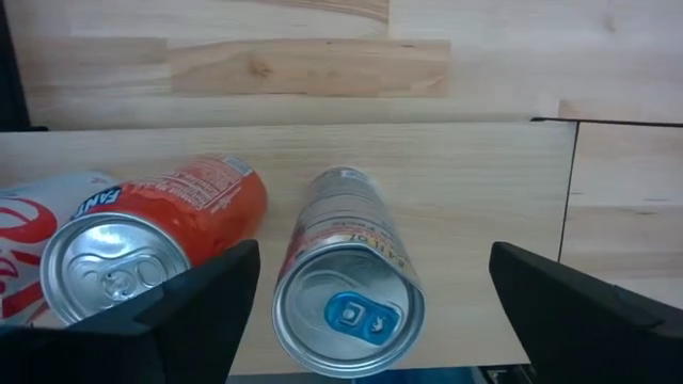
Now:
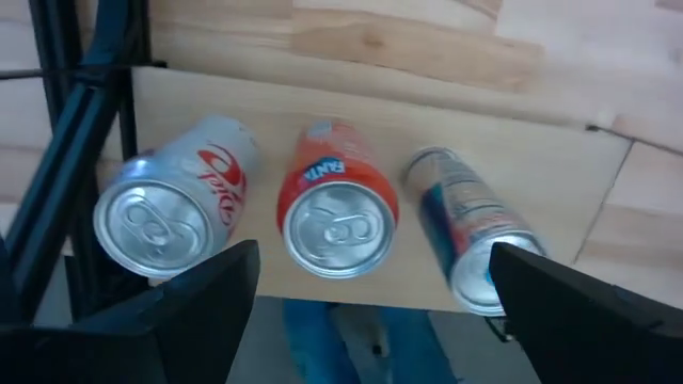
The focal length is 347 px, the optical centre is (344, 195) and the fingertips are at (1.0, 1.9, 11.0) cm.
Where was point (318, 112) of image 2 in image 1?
[195, 150]
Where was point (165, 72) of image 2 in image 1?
[29, 134]
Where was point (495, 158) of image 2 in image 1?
[415, 170]
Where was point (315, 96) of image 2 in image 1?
[187, 133]
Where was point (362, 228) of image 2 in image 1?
[148, 272]
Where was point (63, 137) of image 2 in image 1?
out of view
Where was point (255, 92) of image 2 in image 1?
[120, 139]
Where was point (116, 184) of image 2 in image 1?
out of view
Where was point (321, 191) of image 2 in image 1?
[86, 231]
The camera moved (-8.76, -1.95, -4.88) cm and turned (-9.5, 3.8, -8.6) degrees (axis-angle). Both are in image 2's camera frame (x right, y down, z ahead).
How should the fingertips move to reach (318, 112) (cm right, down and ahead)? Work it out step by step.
Match in image 1: (195, 150)
Lens distortion: small
Without the rotation = (195, 150) rotated by (9.5, -3.8, 8.6) degrees = (173, 62)
Parallax in x = 173 - 318 = -145 px
Pixels from centre = 173 - 344 = -171 px
Depth = (focal length * move right - pixels from centre * move ahead) / parallax = (347 * (-8.76) - (-171) * (-4.88)) / (-145) = (-3039.72 - 834.48) / (-145) = -3874.2 / (-145) = 26.7 cm
Right of the camera = (x - centre x) * depth / focal length = (318 - 344) * 26.7 / 347 = -2.0 cm
Down from the camera = (y - centre y) * depth / focal length = (112 - 195) * 26.7 / 347 = -6.4 cm
Offset = (right, down, depth) - fingertips = (-2.0, -6.4, 26.7) - (1.0, 1.9, 11.0) = (-3.0, -8.3, 15.7) cm
Between the fingers? no
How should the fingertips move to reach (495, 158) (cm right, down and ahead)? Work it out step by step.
Match in image 1: (415, 170)
Lens distortion: small
Without the rotation = (415, 170) rotated by (9.5, -3.8, 8.6) degrees = (400, 121)
Parallax in x = 400 - 495 = -95 px
Pixels from centre = 400 - 344 = 56 px
Depth = (focal length * move right - pixels from centre * move ahead) / parallax = (347 * (-8.76) - 56 * (-4.88)) / (-95) = (-3039.72 - (-273.28)) / (-95) = -2766.44 / (-95) = 29.1 cm
Right of the camera = (x - centre x) * depth / focal length = (495 - 344) * 29.1 / 347 = 12.7 cm
Down from the camera = (y - centre y) * depth / focal length = (158 - 195) * 29.1 / 347 = -3.1 cm
Offset = (right, down, depth) - fingertips = (12.7, -3.1, 29.1) - (1.0, 1.9, 11.0) = (11.7, -5.0, 18.1) cm
Between the fingers? no
